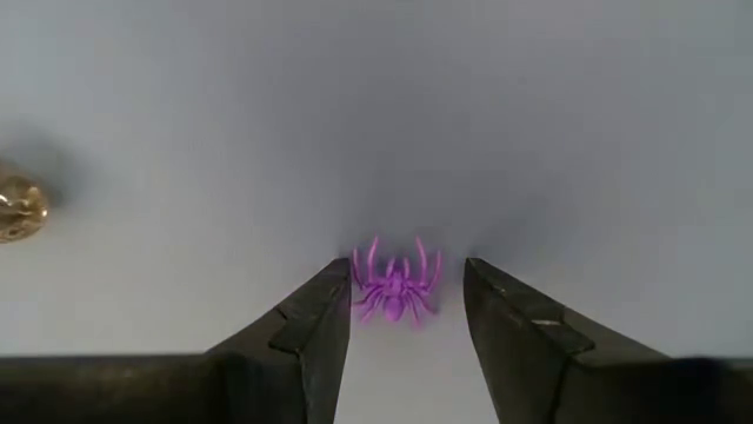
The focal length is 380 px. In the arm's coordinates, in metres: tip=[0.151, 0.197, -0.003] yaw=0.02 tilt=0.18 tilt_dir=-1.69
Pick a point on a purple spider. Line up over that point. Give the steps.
Purple spider: at (393, 290)
Going straight down, the gripper lands at: (410, 275)
Gap right in the image: about -0.004 m
Gap up in the image: about -0.005 m
Image right, in the arm's axes = (cos(yaw), sin(yaw)) = (cos(0.02), sin(0.02)) = (1.000, 0.020)
Image up, in the arm's axes = (-sin(yaw), cos(yaw)) = (-0.020, 1.000)
Move = gap right * image right + gap up * image up = -0.004 * (1.000, 0.020) + (-0.005) * (-0.020, 1.000) = (-0.004, -0.005) m
Goal = tip + move = (0.151, 0.197) + (-0.004, -0.005) = (0.147, 0.192) m
Length of the move = sqrt((-0.004)^2 + (-0.005)^2) = 0.006 m
Lined up before moving (within 0.02 m)? 0.006 < 0.02, so yes
